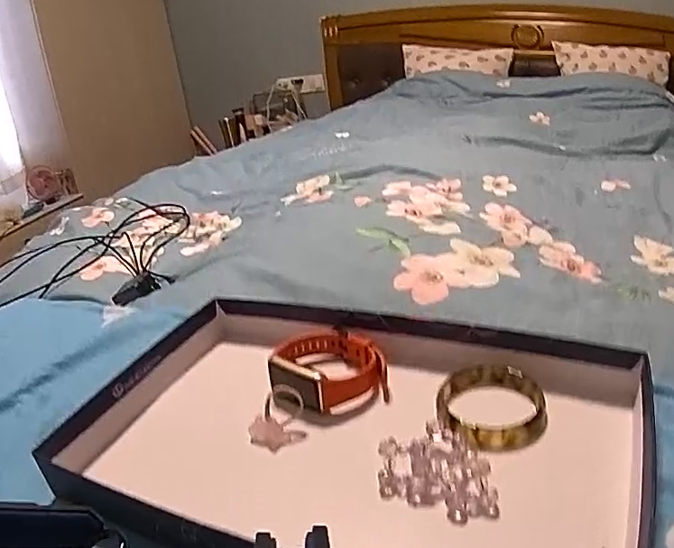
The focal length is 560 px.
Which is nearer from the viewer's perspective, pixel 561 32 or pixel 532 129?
pixel 532 129

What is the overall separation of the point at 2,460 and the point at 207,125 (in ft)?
9.53

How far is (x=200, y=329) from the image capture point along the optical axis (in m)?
0.39

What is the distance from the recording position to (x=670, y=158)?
1.28m

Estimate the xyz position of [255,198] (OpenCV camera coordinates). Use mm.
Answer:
(-161, -158, 1122)

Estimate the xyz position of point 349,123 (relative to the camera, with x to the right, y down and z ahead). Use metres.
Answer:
(0.045, -0.478, 1.706)

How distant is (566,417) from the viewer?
28.5 cm

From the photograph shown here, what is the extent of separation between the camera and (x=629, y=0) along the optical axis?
1781mm

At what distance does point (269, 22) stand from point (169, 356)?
2.58 metres

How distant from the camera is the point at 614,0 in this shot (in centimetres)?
181.3

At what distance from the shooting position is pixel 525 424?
0.886ft

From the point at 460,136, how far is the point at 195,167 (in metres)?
0.67

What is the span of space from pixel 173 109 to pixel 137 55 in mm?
391

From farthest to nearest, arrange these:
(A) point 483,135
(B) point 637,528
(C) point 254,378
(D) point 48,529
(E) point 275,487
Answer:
1. (A) point 483,135
2. (C) point 254,378
3. (E) point 275,487
4. (B) point 637,528
5. (D) point 48,529

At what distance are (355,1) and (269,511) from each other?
2502mm

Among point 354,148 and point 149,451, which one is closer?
point 149,451

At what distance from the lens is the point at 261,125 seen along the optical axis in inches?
102.35

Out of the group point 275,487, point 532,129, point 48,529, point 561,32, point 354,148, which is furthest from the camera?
point 561,32

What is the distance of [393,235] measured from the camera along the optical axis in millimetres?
673

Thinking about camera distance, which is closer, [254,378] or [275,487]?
[275,487]

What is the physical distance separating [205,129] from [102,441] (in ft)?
9.62

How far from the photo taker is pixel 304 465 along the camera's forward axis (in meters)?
0.27

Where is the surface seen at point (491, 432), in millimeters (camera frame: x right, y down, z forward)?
(80, 78, 268)
